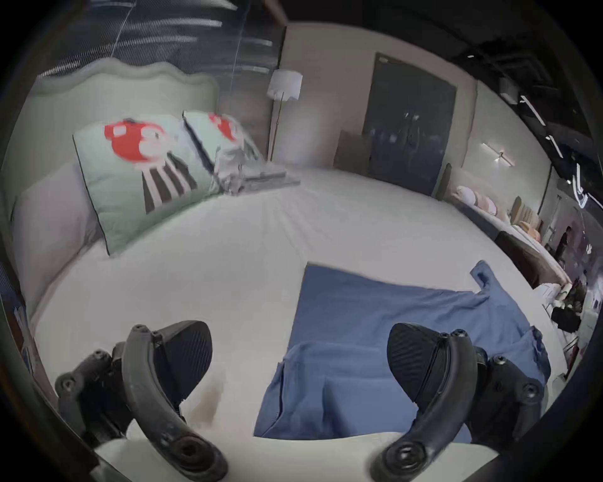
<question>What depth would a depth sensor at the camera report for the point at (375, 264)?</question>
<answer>34.6 cm.</answer>
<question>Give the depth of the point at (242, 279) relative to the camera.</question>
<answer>27.2 cm.</answer>
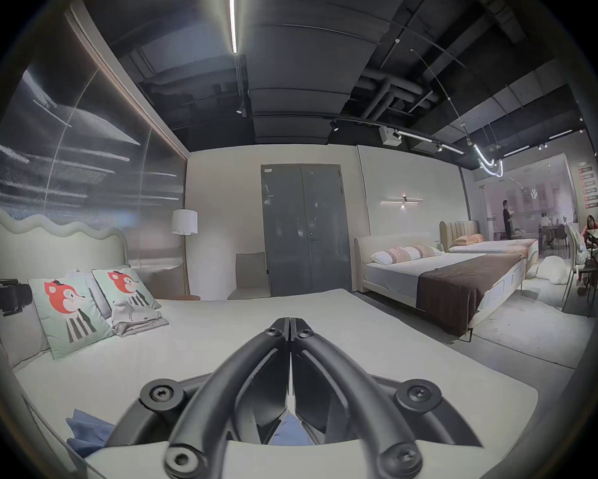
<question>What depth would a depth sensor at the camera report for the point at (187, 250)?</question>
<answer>270.7 cm.</answer>
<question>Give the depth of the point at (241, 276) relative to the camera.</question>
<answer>206.8 cm.</answer>
